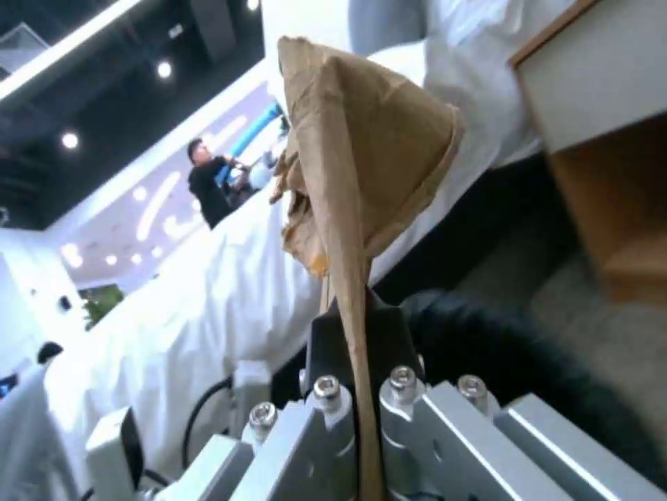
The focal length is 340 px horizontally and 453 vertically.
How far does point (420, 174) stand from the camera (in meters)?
0.126

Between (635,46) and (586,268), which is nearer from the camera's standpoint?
(635,46)

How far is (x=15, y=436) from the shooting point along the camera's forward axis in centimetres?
54.5

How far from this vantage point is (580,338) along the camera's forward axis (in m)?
0.686

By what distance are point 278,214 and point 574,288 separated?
28.28 inches

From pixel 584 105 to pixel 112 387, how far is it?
86.3cm

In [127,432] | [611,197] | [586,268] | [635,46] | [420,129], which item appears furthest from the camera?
[586,268]

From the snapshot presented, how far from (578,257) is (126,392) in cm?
106.9

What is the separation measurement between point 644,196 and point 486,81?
1.222ft

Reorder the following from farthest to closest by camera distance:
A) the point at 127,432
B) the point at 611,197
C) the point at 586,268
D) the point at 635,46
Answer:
the point at 586,268 → the point at 611,197 → the point at 635,46 → the point at 127,432

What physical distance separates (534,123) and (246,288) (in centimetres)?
59.2

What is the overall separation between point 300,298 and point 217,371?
0.550 ft

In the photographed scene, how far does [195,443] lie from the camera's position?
0.595 metres

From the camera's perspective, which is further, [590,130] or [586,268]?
[586,268]

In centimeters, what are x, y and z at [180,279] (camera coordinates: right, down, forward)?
(-26.8, 4.5, 59.5)

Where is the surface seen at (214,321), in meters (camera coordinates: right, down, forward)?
(-0.203, 0.097, 0.575)

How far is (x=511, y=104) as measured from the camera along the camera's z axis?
0.621m

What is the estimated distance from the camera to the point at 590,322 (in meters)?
0.701

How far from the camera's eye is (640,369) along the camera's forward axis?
1.810 feet

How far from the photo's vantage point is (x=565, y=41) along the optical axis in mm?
546

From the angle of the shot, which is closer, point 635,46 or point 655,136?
point 635,46

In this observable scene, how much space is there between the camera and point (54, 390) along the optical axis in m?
0.556

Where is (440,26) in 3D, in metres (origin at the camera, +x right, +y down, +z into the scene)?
(0.275, -0.421, 0.873)
